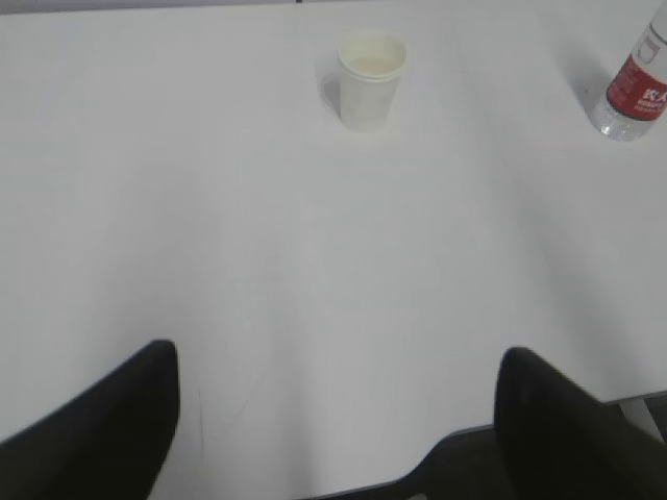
> the surface at 233,85 vs the surface at 352,326, which is further away
the surface at 233,85
> In terms of distance to the camera, which is greater: the surface at 217,435 or the surface at 96,215?
the surface at 96,215
> Find the distance between the surface at 541,346 and the camera. Answer in centimeters.
43.3 centimeters
> Depth of the surface at 652,319 from the viewer? Answer in centimeters.
45.3 centimeters
> Depth of the surface at 336,404 from the viewer? Answer in centimeters.
39.7 centimeters
